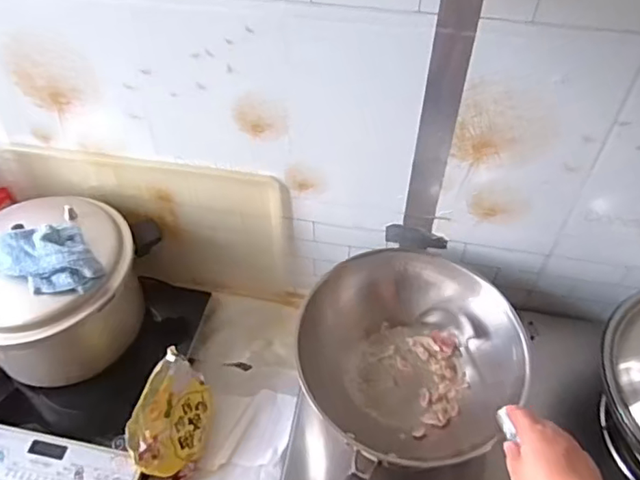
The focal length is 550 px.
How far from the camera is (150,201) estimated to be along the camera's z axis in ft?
2.861

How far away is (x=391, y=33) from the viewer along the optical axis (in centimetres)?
59.2

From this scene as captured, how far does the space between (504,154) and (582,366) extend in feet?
1.264

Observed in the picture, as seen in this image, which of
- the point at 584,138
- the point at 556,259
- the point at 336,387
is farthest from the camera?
the point at 556,259

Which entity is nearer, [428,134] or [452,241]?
[428,134]

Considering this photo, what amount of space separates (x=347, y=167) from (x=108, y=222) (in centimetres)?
36.1

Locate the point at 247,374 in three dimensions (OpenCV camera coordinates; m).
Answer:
(-0.117, 0.215, 0.900)

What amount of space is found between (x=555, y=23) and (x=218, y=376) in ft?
2.266

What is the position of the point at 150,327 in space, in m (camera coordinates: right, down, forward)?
(-0.308, 0.158, 1.013)

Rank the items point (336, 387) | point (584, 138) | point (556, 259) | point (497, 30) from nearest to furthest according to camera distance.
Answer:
point (497, 30)
point (584, 138)
point (336, 387)
point (556, 259)

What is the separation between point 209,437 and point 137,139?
452 mm

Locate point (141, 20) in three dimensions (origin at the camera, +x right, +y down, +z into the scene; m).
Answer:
(-0.210, -0.258, 0.629)

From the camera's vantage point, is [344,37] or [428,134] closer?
[344,37]

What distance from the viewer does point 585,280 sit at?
0.817 meters

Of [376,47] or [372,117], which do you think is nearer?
[376,47]

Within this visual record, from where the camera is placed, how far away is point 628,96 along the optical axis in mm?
588

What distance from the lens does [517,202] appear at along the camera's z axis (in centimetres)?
73.6

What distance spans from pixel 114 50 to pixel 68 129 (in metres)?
0.177

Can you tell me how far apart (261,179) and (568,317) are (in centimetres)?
51.7

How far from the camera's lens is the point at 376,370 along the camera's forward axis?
0.770m

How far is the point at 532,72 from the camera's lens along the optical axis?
588 millimetres

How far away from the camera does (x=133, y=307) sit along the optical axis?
856 millimetres

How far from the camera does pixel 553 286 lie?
32.88 inches
